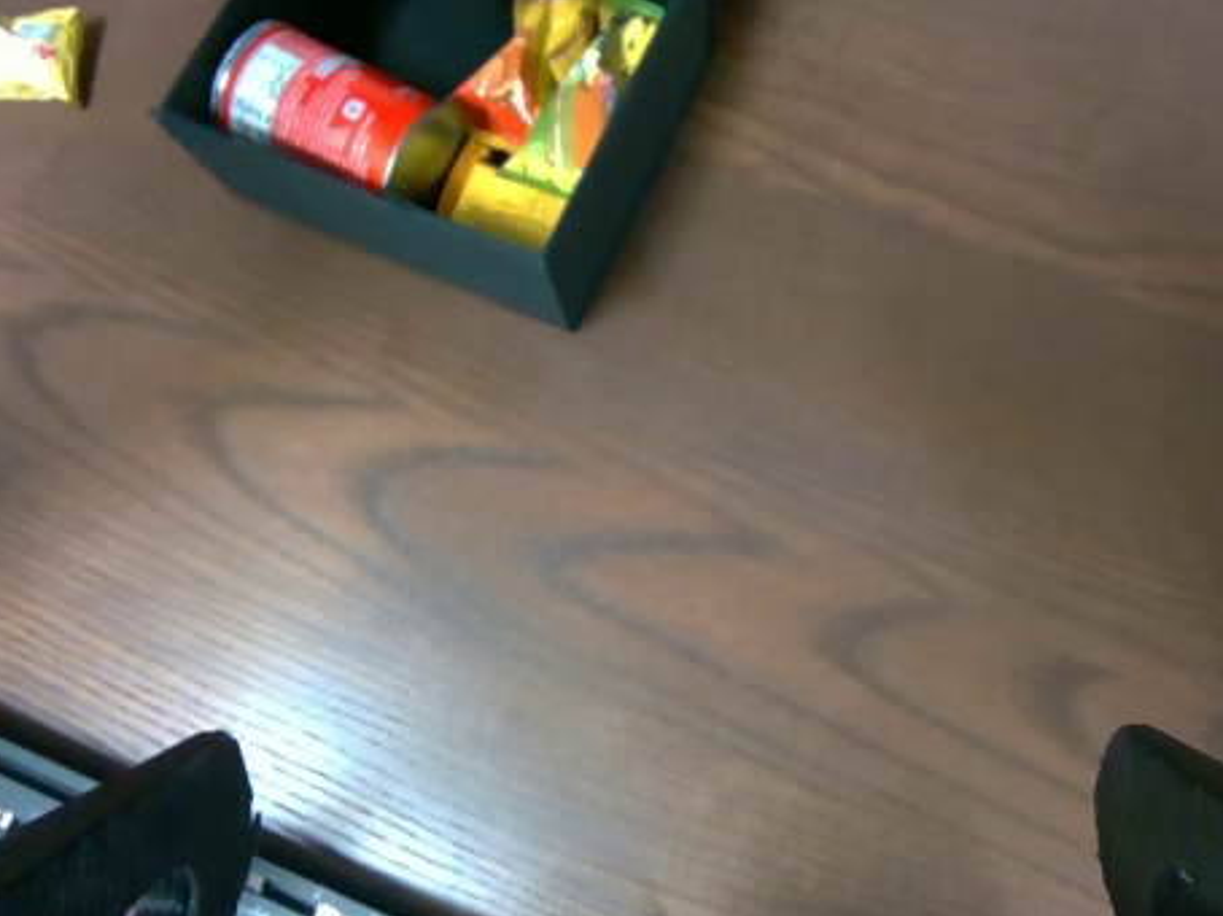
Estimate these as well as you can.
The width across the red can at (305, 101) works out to 0.05 m.
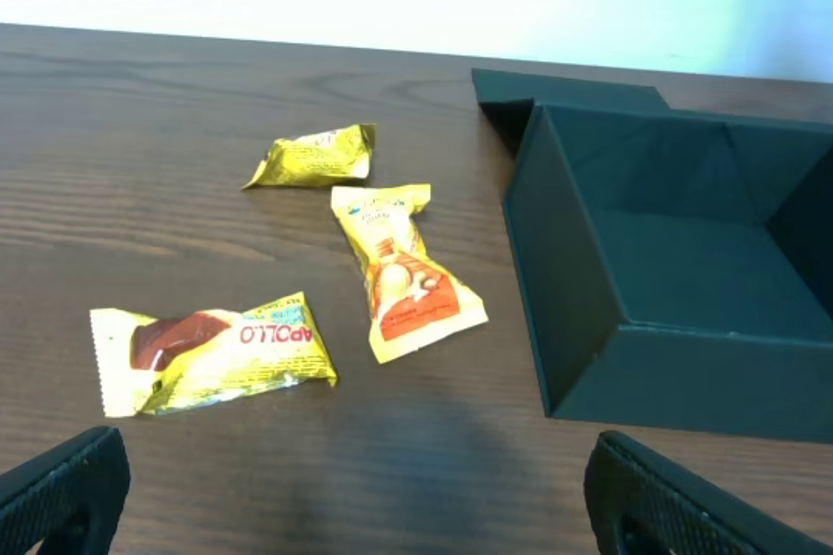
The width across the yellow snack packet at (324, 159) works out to 0.04 m.
